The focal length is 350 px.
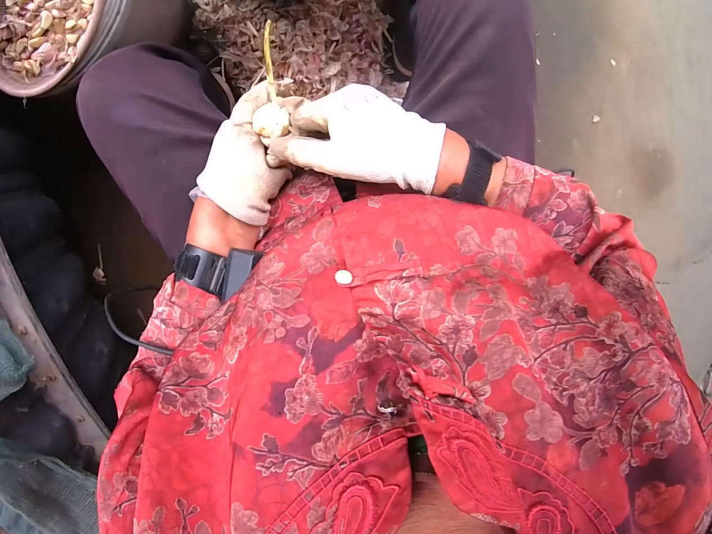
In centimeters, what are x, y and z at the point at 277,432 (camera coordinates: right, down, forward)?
(-3.8, 8.7, 16.3)

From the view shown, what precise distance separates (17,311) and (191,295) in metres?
0.279

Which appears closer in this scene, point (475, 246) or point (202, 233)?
point (475, 246)

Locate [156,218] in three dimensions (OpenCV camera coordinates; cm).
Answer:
(-20.3, -4.9, 30.9)

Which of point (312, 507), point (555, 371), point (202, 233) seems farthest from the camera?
point (202, 233)

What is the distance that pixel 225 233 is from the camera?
0.286 m

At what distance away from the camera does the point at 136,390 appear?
0.736 ft

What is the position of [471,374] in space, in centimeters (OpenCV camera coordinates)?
(6.3, 5.7, 17.1)

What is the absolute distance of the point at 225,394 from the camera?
7.71 inches

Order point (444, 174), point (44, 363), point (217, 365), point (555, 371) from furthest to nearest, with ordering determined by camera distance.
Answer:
point (44, 363)
point (444, 174)
point (217, 365)
point (555, 371)

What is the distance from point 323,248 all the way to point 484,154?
0.140 meters

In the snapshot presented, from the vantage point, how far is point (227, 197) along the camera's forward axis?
0.901 feet

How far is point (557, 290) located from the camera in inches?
7.63

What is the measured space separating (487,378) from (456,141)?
17.6 cm

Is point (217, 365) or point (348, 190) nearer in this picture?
point (217, 365)

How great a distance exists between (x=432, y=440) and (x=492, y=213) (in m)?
0.166

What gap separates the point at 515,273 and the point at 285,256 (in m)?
0.155

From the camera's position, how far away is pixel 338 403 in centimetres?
17.5

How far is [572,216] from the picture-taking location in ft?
0.776

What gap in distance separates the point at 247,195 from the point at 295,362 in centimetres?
16.1

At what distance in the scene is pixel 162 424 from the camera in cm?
16.9

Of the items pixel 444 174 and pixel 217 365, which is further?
pixel 444 174

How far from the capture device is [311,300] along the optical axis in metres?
0.208
